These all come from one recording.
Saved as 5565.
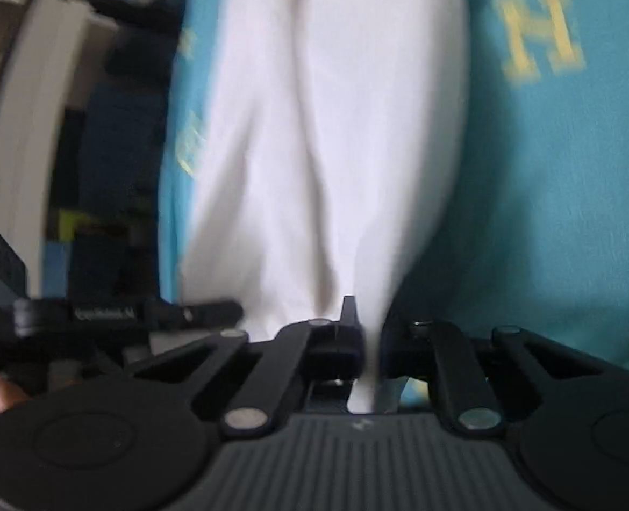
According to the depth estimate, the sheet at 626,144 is 12.8 cm from the camera.
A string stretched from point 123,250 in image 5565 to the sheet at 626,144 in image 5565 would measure 214.3 cm.
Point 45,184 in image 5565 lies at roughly 72.7 cm from the camera.
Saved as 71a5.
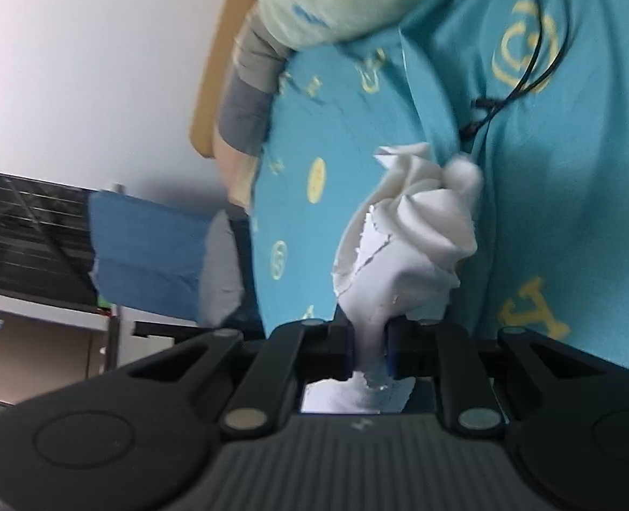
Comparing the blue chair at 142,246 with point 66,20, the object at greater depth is the blue chair at 142,246.
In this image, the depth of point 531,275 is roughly 23.9 cm.
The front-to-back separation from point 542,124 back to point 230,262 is 103.3 cm.
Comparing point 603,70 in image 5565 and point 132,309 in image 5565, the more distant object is point 132,309 in image 5565.
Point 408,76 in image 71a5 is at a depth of 34.4 cm.
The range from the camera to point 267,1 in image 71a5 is 48.4 cm.
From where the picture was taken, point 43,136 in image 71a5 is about 128.2 cm away.
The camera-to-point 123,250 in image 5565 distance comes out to 194.4 cm.
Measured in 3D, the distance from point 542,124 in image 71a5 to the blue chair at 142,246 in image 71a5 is 153.0 cm.
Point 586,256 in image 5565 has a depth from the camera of 14.2 cm.
